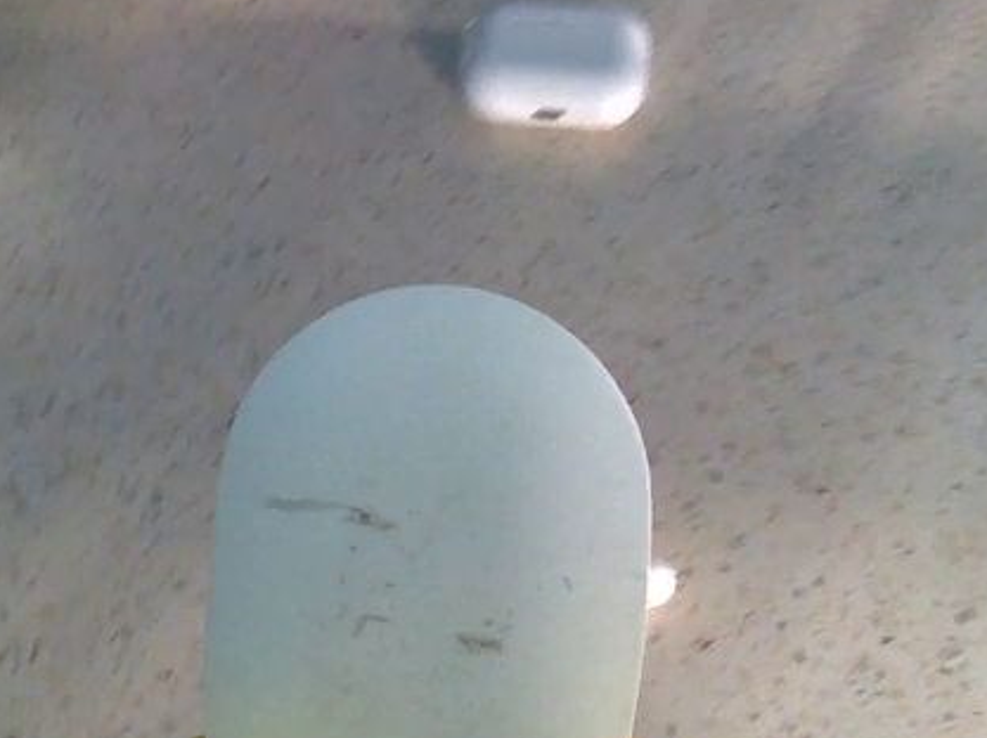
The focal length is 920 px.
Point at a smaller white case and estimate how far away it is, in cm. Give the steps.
Location: (543, 67)
Edge pixels: (462, 65), (649, 65)
Size in pixels = 649 - 462 = 187 px
True size ≈ 5.8 cm
Distance from the camera = focal length × true size / size in pixels = 920 × 5.8 / 187 = 28.5 cm
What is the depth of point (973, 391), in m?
0.250
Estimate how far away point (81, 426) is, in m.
0.253
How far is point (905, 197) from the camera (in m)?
0.282
